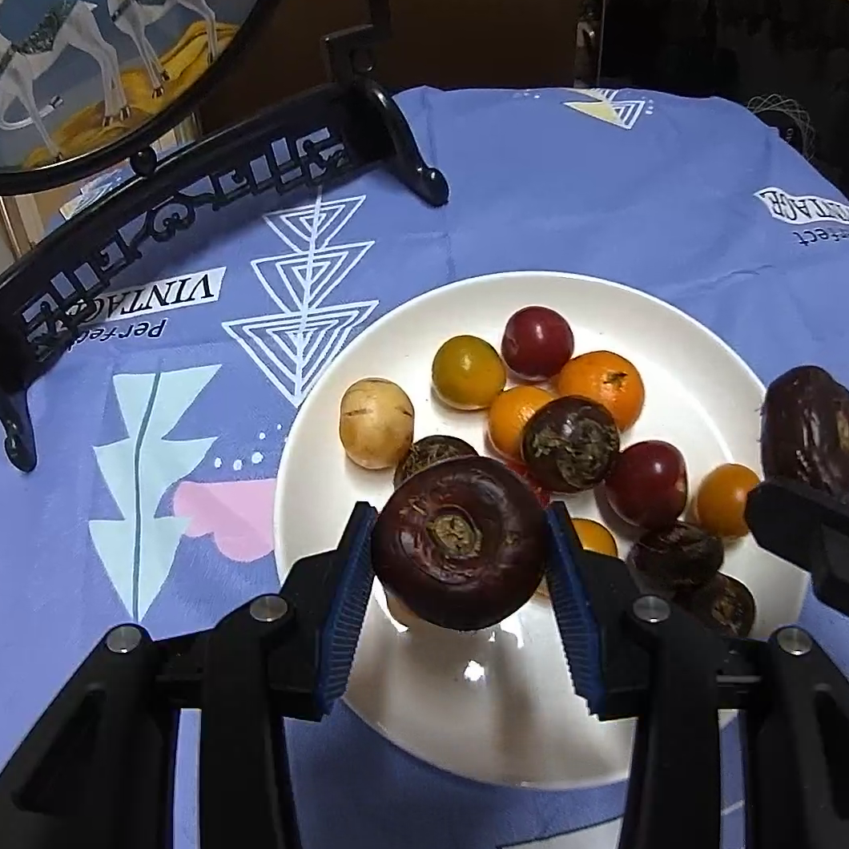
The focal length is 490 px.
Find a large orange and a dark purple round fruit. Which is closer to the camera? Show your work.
Large orange: pixel (605, 379), depth ~ 22.2 cm
Dark purple round fruit: pixel (457, 541), depth ~ 10.6 cm
Depths: 10.6 < 22.2
Closer: dark purple round fruit
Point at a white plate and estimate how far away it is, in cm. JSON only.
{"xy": [484, 704], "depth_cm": 17.9}
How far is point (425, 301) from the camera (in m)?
0.259
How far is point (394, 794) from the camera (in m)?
0.163
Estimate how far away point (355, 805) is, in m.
0.160
